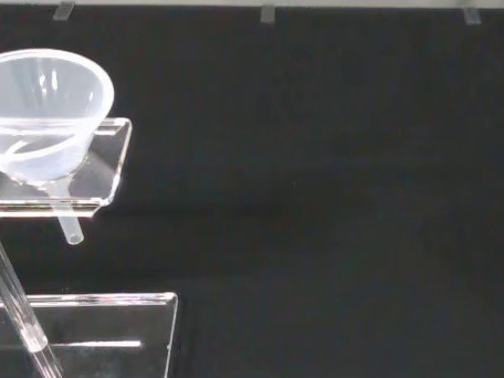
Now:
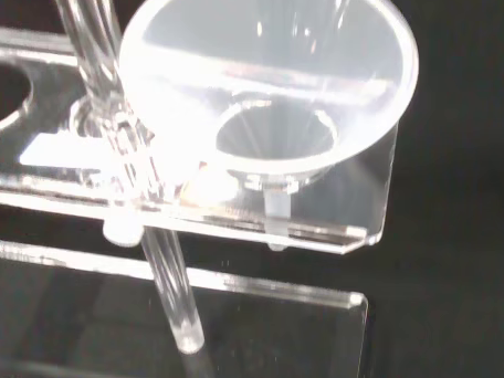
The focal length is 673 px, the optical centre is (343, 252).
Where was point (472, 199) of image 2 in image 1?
[259, 216]
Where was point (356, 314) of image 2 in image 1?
[169, 307]
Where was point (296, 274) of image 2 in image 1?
[121, 287]
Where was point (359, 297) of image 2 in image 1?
[171, 295]
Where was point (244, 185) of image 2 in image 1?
[21, 182]
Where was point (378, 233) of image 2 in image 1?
[110, 199]
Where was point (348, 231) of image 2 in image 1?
[92, 200]
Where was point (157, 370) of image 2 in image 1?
[10, 369]
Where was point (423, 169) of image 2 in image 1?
[221, 201]
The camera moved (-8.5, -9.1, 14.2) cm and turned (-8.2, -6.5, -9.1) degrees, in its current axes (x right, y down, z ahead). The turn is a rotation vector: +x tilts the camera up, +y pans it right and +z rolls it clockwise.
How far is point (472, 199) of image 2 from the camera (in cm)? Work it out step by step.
Same point in image 1: (259, 216)
Lens distortion: small
Without the rotation = (259, 216) rotated by (8.2, 6.5, 9.1) degrees = (349, 112)
Parallax in x = 349 − 472 = -123 px
Pixels from centre = 349 − 343 = 6 px
Depth = (focal length × move right − pixels from centre × move ahead) ÷ parallax = (673 × (-8.5) − 6 × 14.2) ÷ (-123) = (-5720.5 − 85.2) ÷ (-123) = -5805.7 ÷ (-123) = 47.2 cm
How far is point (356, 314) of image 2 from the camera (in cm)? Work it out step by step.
Same point in image 1: (169, 307)
Lens distortion: small
Without the rotation = (169, 307) rotated by (8.2, 6.5, 9.1) degrees = (249, 189)
Parallax in y = 189 − 314 = -125 px
Pixels from centre = 189 − 252 = -63 px
Depth = (focal length × move down − pixels from centre × move ahead) ÷ parallax = (673 × (-9.1) − (-63) × 14.2) ÷ (-125) = (-6124.3 − (-894.6)) ÷ (-125) = -5229.7 ÷ (-125) = 41.8 cm
